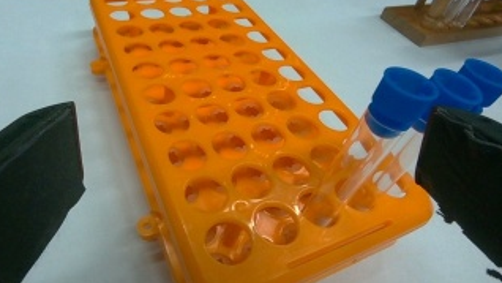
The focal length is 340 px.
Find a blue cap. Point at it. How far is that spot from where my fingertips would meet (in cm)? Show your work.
Where the fingertips would meet: pixel (245, 126), depth ≈ 11.4 cm
Blue cap: pixel (404, 92), depth ≈ 10.0 cm
Ahead = object depth − fingertip depth = 10.0 − 11.4 = -1.4 cm
Right of the fingertips ≈ 4.6 cm
Down from the fingertips ≈ -1.1 cm
Total distance = √(ahead² + right² + down²) = √((-1.4)² + 4.6² + (-1.1)²) = 4.9 cm
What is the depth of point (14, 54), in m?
0.274
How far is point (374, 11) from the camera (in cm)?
44.0
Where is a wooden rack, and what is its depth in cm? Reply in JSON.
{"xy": [501, 19], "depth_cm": 44.9}
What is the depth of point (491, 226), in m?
0.066
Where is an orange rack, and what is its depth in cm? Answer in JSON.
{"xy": [236, 120], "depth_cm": 18.4}
